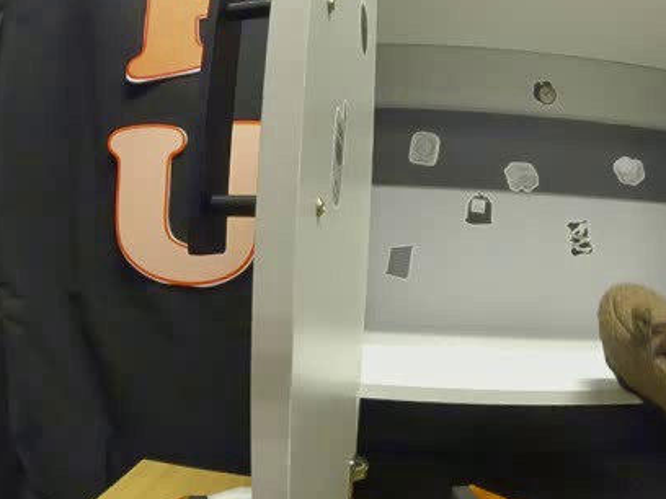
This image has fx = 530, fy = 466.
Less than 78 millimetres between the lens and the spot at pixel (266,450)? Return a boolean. false
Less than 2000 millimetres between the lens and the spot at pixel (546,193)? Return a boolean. true
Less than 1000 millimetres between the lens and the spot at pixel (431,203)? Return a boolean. true
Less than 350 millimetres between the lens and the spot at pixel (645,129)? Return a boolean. false
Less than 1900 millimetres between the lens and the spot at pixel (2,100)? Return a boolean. true
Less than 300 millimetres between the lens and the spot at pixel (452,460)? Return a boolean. false
